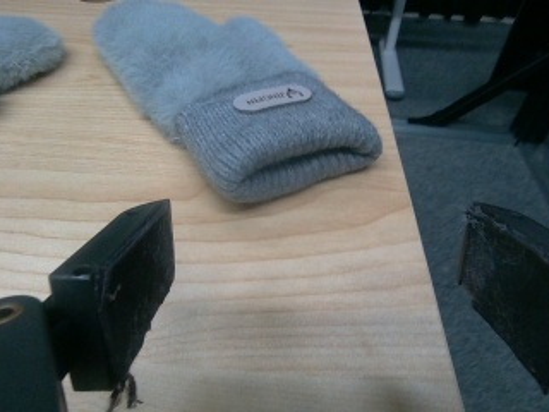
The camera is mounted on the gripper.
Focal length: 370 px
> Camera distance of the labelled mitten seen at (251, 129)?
15.6 centimeters.
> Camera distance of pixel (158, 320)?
13.0 centimeters.
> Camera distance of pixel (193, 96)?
18.5 centimeters.
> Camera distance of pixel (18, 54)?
22.9 centimeters.
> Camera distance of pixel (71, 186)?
17.6 centimeters.
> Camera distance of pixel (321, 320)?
13.1 centimeters.
